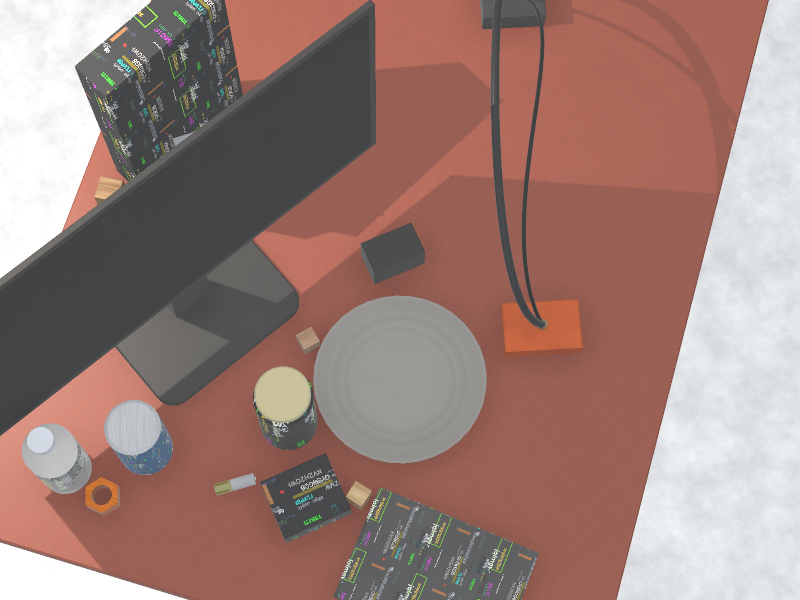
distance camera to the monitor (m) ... 1.82
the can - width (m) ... 0.06
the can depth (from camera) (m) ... 1.87
